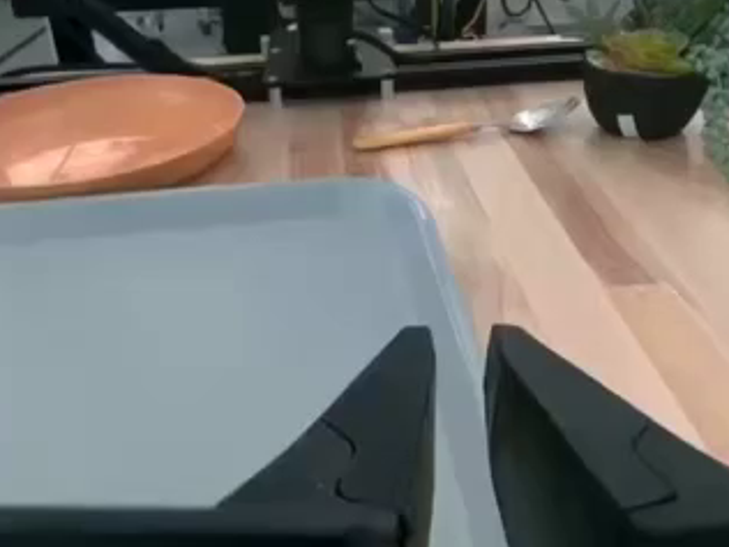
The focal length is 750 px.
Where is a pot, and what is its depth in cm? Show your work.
Location: (649, 84)
Endpoints: (585, 94), (697, 110)
Size in the image = sqrt((697 - 585)**2 + (110 - 94)**2) = 113 px
Actual size ~ 8.7 cm
Depth = focal length * actual size / size in the image = 750 * 8.7 / 113 = 57.7 cm
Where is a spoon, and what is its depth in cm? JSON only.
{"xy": [464, 125], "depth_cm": 63.2}
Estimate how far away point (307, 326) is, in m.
0.386
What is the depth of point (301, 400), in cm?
33.7
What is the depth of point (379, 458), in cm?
6.7
